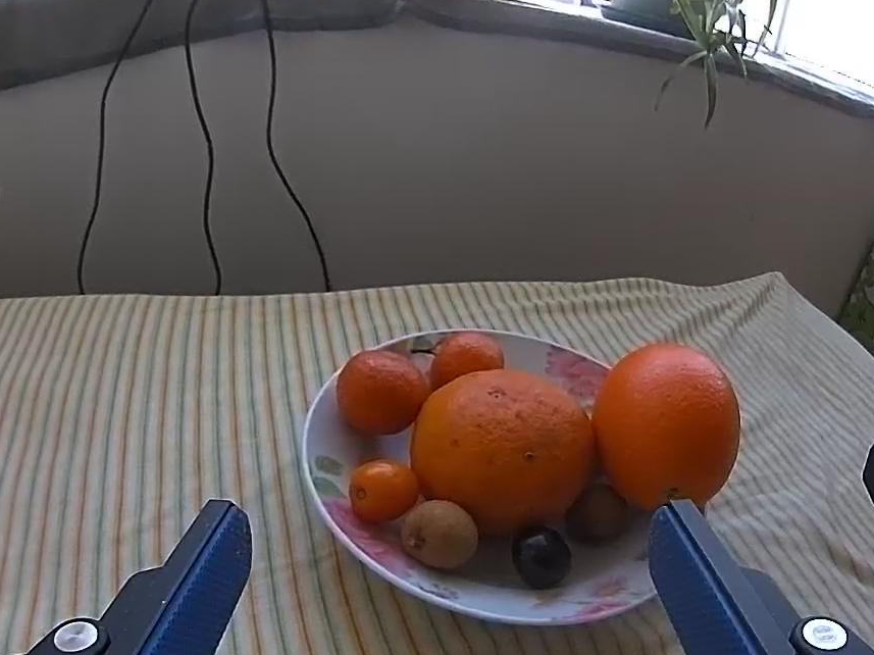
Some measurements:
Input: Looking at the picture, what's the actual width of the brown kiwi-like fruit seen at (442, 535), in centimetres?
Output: 2.7 centimetres
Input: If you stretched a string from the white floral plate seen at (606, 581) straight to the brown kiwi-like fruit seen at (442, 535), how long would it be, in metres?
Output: 0.068 metres
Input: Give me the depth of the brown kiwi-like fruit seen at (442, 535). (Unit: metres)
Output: 0.212 metres
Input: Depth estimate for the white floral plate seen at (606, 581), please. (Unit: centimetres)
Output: 22.2 centimetres
